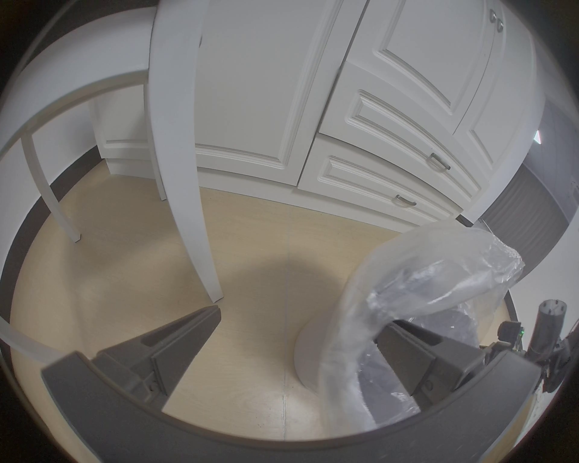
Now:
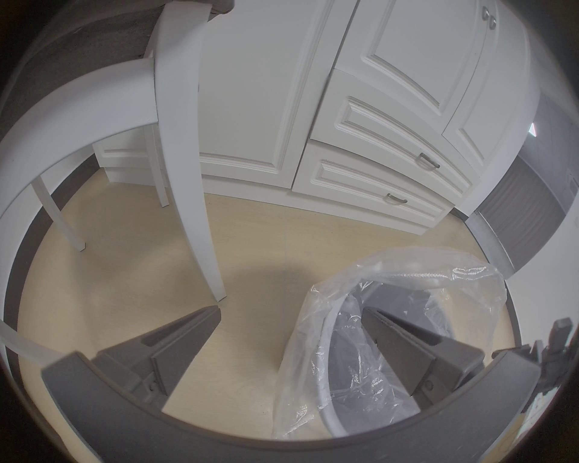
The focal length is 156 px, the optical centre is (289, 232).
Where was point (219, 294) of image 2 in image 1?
[215, 293]
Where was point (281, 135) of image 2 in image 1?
[289, 128]
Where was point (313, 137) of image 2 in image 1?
[322, 131]
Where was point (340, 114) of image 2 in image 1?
[351, 108]
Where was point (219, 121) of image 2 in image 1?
[224, 111]
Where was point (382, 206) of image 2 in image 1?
[390, 208]
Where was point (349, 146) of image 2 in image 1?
[359, 142]
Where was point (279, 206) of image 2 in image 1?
[283, 204]
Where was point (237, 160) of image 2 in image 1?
[241, 153]
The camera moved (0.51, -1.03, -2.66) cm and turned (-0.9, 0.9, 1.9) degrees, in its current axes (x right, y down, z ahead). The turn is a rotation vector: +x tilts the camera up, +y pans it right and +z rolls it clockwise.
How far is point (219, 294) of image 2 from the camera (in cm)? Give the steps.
Match in image 1: (215, 293)
Lens distortion: too large to triangulate
Estimated depth: about 29.2 cm
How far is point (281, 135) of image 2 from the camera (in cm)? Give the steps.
Match in image 1: (289, 128)
Lens distortion: too large to triangulate
Estimated depth: about 37.0 cm
